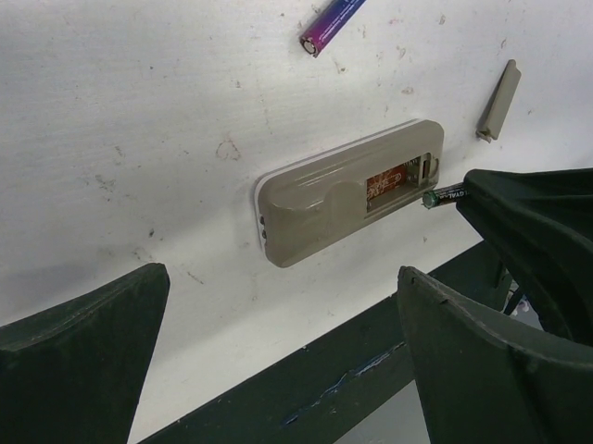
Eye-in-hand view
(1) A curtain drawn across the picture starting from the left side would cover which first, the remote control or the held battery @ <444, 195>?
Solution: the remote control
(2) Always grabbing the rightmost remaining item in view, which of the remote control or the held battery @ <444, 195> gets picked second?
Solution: the remote control
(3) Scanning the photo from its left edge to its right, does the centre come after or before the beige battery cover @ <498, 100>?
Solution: before
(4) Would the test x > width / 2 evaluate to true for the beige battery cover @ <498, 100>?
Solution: yes
